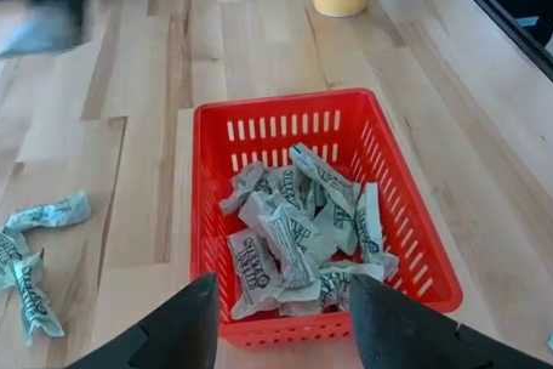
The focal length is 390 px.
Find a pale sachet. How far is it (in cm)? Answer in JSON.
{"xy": [67, 213], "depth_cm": 26.6}
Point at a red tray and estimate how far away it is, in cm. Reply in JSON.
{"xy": [248, 131], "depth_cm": 26.1}
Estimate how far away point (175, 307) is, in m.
0.082
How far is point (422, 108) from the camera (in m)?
0.327
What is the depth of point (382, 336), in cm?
8.5
